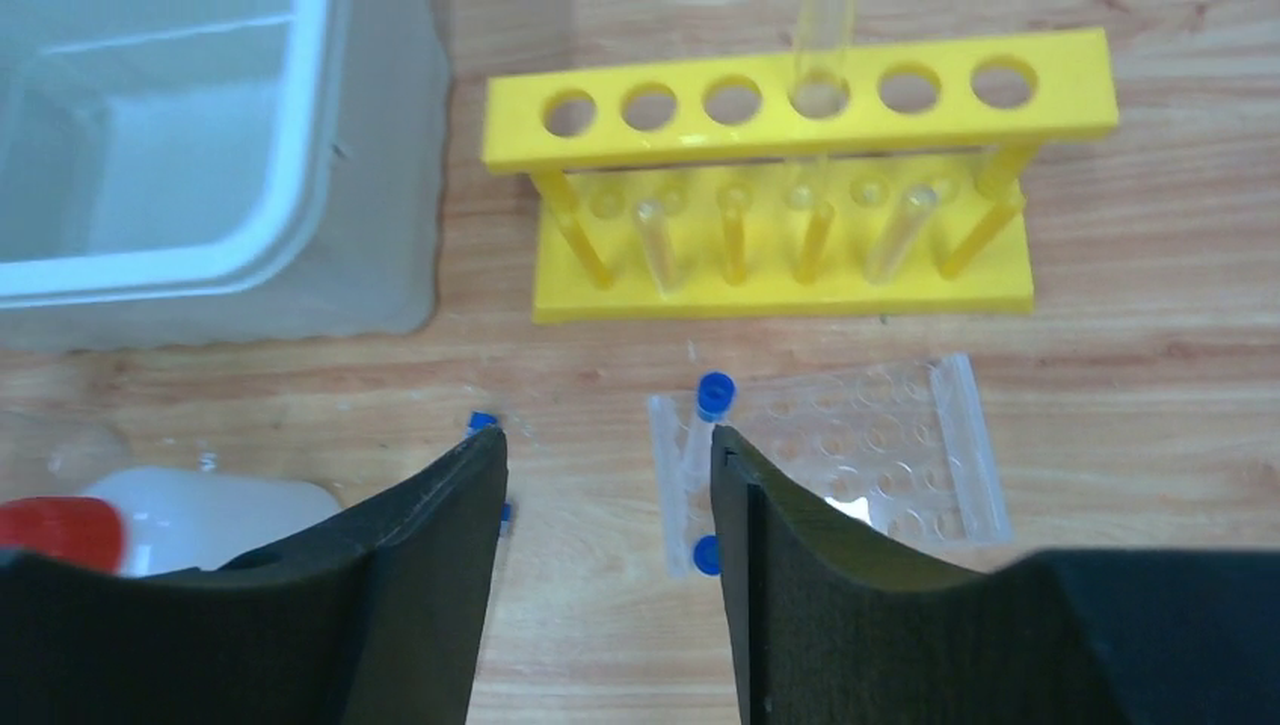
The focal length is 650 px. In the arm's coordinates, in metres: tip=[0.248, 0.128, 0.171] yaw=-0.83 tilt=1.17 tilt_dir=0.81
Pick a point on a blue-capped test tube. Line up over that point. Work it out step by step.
Blue-capped test tube: at (717, 388)
Going straight down, the gripper lands at: (680, 499)
Offset right in the picture ~ 0.022 m
Offset up in the picture ~ 0.031 m
Picture right, in the arm's axes = (cos(yaw), sin(yaw)) = (cos(-0.83), sin(-0.83)) = (0.675, -0.738)
Picture up, in the arm's axes = (-sin(yaw), cos(yaw)) = (0.738, 0.675)
Move = offset right * picture right + offset up * picture up = 0.022 * (0.675, -0.738) + 0.031 * (0.738, 0.675) = (0.038, 0.005) m
Goal = tip + move = (0.248, 0.128) + (0.038, 0.005) = (0.286, 0.133) m
Distance to move = sqrt(0.038**2 + 0.005**2) = 0.038 m
Already lined up (within 0.02 m)? 0.038 >= 0.02, so no
